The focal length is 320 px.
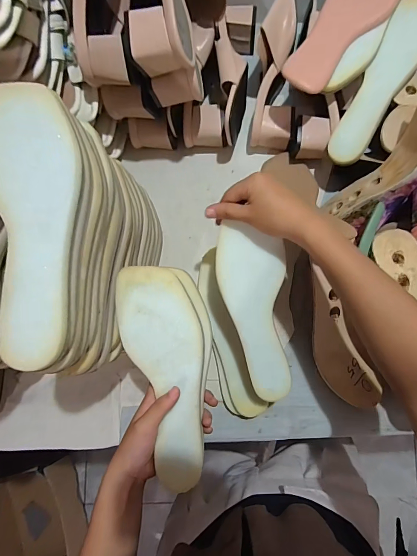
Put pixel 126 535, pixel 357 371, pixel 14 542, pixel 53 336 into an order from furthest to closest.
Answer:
1. pixel 14 542
2. pixel 357 371
3. pixel 126 535
4. pixel 53 336

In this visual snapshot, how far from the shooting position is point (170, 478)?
340 millimetres

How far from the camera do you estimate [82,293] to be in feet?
1.018

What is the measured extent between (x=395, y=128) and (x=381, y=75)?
71mm

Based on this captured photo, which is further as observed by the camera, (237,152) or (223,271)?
(237,152)

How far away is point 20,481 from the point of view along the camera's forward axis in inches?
46.49

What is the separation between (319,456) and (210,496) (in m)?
0.189

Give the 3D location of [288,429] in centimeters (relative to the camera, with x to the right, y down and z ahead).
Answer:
(11.8, 22.2, 44.0)

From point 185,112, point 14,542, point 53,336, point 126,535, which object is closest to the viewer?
point 53,336

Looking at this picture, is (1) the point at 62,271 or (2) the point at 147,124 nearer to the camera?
(1) the point at 62,271

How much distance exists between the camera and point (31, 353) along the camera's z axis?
10.64 inches

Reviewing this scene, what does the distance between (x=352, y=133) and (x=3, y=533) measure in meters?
1.548

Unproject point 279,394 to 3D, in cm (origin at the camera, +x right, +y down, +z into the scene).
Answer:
(9.1, 14.8, 38.4)

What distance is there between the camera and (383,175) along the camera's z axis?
0.418m

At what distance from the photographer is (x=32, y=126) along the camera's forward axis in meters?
0.307

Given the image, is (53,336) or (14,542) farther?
(14,542)

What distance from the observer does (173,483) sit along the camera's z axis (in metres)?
0.339

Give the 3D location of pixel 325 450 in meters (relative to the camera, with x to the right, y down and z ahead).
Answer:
(0.204, 0.301, 0.513)

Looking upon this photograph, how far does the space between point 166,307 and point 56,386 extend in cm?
25.4

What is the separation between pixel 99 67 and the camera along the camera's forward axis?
43.2 cm

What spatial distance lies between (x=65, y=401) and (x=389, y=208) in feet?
1.750

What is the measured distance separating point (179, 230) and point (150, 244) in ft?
0.221

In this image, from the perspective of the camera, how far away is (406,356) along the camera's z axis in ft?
0.841
